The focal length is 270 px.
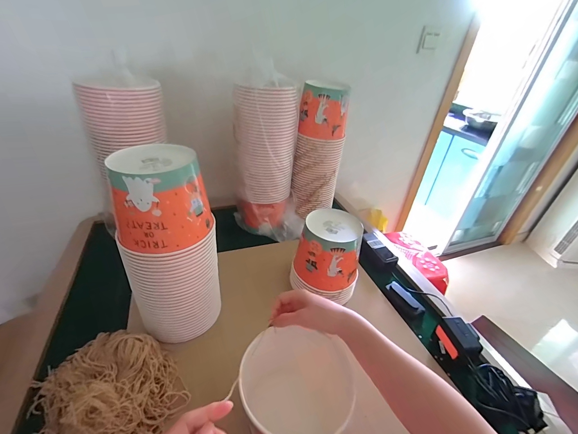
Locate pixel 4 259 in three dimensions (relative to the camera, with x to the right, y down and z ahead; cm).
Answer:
(-95.8, 14.1, 91.2)

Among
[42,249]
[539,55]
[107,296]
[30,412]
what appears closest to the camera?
[30,412]

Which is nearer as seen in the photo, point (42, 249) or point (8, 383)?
point (8, 383)

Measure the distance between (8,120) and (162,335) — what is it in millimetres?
768

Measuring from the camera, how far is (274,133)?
0.69 metres

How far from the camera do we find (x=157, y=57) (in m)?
0.79

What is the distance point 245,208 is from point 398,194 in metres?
0.98

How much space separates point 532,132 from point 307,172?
1969 millimetres

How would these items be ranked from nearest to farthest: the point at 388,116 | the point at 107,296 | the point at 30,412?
the point at 30,412, the point at 107,296, the point at 388,116

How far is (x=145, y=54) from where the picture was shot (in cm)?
77.9

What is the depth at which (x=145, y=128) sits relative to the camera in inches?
23.49

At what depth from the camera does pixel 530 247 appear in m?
2.16

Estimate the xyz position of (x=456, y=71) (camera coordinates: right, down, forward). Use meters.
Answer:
(0.717, -0.626, 1.162)

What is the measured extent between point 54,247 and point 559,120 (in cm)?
292.3

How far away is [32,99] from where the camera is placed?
2.463ft

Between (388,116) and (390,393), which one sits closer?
(390,393)

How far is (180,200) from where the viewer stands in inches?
16.19

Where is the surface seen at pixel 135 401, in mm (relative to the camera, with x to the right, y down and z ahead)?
(-236, 284, 418)

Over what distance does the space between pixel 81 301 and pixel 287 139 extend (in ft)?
2.05

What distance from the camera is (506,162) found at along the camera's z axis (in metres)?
1.80

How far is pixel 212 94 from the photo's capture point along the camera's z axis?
2.759 ft

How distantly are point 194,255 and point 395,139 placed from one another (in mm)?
1207

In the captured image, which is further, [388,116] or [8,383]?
[388,116]
